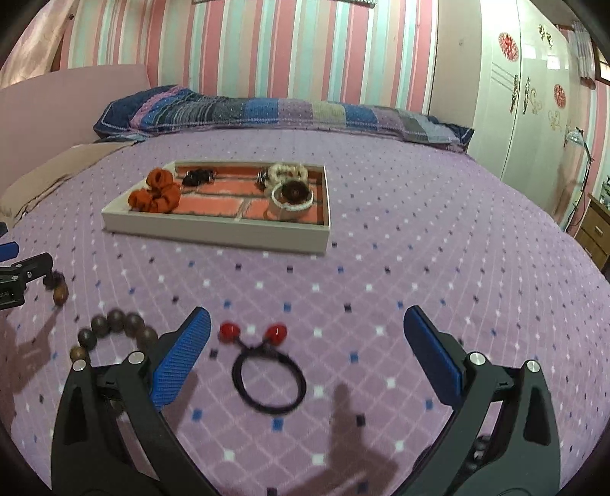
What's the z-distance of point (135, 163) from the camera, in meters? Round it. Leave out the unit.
0.56

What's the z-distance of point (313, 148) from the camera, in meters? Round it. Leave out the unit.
0.69

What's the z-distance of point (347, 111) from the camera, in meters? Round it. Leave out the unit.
1.04

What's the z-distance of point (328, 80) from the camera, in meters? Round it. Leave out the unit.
1.42

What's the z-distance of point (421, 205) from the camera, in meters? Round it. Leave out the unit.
0.42

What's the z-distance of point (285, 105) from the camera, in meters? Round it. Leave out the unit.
1.01

